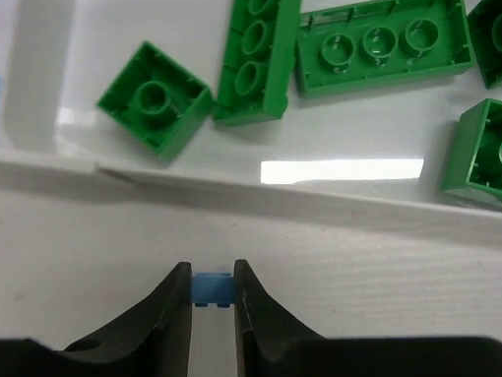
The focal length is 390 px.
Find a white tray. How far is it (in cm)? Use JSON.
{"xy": [377, 143], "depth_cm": 15.9}
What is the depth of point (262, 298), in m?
0.103
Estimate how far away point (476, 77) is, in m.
0.156
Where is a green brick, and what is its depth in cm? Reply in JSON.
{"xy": [406, 38], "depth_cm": 14.6}
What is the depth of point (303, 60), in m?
0.150
